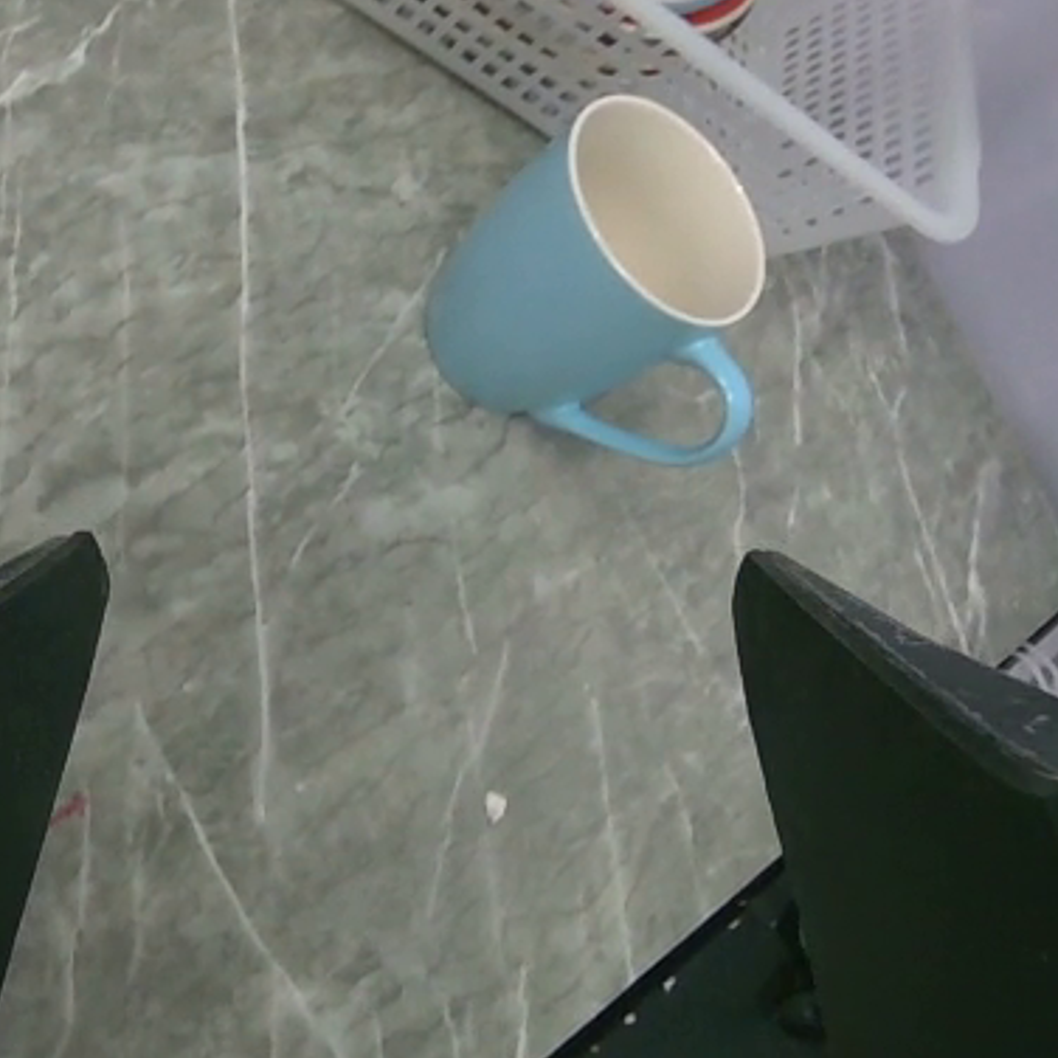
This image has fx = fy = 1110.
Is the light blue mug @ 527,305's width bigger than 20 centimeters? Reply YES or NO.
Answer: NO
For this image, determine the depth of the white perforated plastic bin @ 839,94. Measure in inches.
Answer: 21.8
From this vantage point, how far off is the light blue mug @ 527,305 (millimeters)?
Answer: 355
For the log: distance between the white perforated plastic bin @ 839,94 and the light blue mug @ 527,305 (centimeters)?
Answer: 29.2
